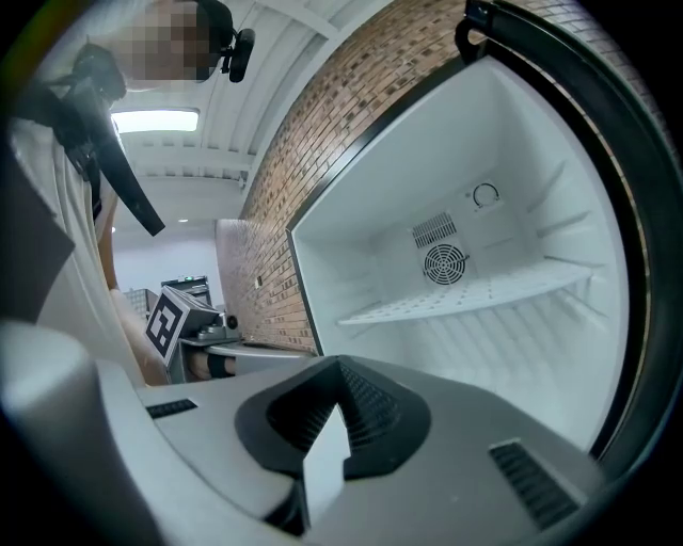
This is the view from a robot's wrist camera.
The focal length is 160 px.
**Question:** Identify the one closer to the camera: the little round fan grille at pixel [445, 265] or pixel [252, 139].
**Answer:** The little round fan grille at pixel [445, 265], it seems.

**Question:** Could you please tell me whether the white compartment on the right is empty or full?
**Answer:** Empty

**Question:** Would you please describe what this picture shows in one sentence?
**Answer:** A fisheye view over a grey gripper shows an open, empty white fridge with a shelf beside a brick wall, with a person whose face is blurred on the left.

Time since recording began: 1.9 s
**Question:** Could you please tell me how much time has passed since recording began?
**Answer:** 1.9 s

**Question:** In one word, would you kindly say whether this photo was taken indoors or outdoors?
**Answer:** Indoors

